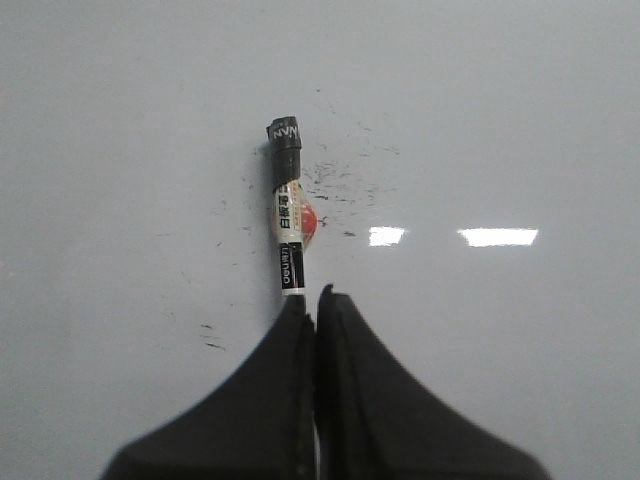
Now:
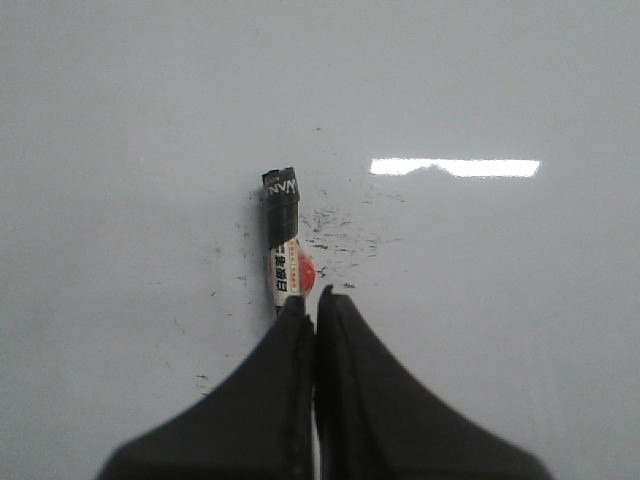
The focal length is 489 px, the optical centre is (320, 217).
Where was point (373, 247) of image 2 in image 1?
[371, 197]
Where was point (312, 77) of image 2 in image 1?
[313, 45]
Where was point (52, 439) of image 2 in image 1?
[52, 395]
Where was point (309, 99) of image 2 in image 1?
[310, 64]
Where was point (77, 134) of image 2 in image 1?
[98, 98]
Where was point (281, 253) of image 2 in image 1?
[284, 193]
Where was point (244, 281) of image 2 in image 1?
[249, 231]
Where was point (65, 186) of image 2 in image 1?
[84, 145]
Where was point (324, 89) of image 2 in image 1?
[323, 55]
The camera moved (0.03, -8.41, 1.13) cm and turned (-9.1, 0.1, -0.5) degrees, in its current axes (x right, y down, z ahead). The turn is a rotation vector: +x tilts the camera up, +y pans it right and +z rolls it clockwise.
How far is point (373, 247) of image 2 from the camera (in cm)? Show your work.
Match in image 1: (371, 197)
Lens distortion: small
With the camera's turn undone = (371, 197) rotated by (9.1, -0.1, 0.5) degrees = (372, 118)
Shift in y = 118 - 247 = -129 px
Pixels from centre = 118 - 217 = -99 px
Depth = (focal length * move down - pixels from centre * move ahead) / shift = (489 * (-8.41) - (-99) * 1.13) / (-129) = (-4112.49 - (-111.87)) / (-129) = -4000.62 / (-129) = 31.0 cm
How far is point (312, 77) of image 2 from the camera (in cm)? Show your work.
Match in image 1: (313, 45)
Lens distortion: small
With the camera's turn undone = (313, 45) rotated by (9.1, -0.1, 0.5) degrees = (314, -48)
Shift in y = -48 - 77 = -125 px
Pixels from centre = -48 - 217 = -265 px
Depth = (focal length * move down - pixels from centre * move ahead) / shift = (489 * (-8.41) - (-265) * 1.13) / (-125) = (-4112.49 - (-299.45)) / (-125) = -3813.04 / (-125) = 30.5 cm
